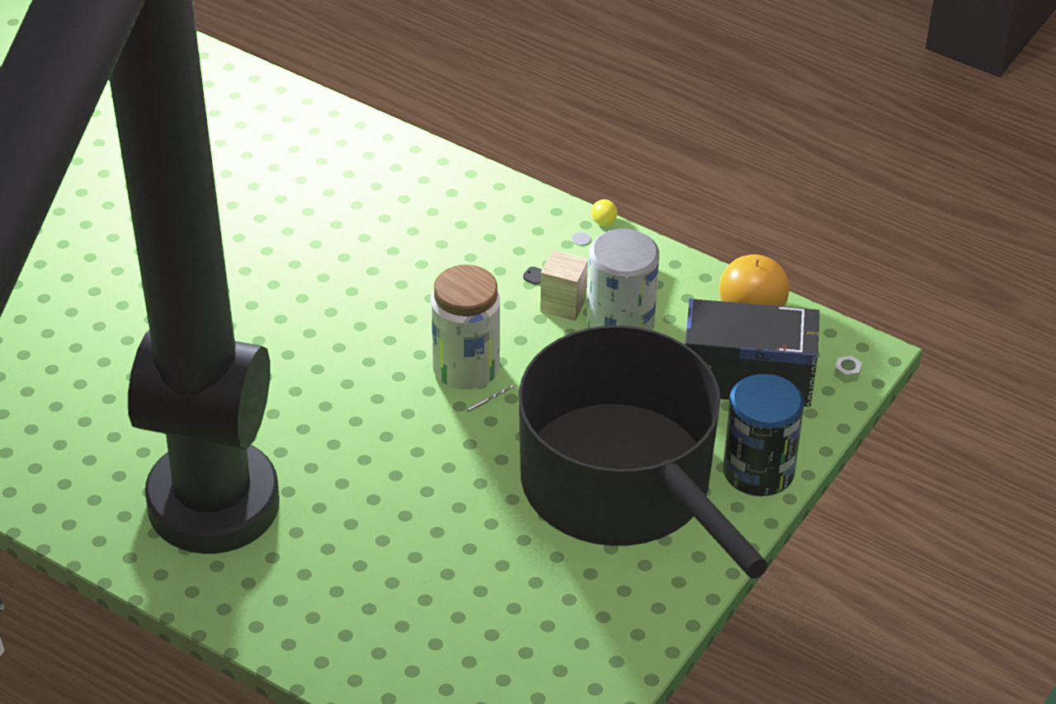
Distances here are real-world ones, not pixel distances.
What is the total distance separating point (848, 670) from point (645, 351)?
32.00 inches

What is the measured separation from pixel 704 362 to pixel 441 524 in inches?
12.22

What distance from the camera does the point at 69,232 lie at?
2776 mm

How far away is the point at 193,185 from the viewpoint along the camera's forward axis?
7.000ft

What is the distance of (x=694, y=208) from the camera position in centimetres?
379.2

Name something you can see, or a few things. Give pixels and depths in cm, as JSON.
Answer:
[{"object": "can", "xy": [762, 434], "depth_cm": 244.4}, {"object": "nut", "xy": [847, 364], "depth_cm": 264.0}]

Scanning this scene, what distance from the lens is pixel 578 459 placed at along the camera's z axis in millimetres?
2541

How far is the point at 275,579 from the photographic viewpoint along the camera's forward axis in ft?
7.973

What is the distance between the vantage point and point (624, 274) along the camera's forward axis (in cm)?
258.5

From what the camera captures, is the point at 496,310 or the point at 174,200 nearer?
the point at 174,200

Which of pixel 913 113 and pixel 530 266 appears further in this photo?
pixel 913 113

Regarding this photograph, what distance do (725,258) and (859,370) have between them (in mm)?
1104

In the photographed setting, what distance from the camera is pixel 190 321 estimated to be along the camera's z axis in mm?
2249

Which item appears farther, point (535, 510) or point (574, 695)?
point (535, 510)

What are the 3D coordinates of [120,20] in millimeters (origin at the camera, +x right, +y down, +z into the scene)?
(-313, -255, 1902)

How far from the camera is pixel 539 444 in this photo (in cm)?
241.1

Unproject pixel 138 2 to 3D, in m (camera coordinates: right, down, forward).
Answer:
(-0.302, -0.271, 1.918)

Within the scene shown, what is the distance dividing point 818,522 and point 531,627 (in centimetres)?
103.5
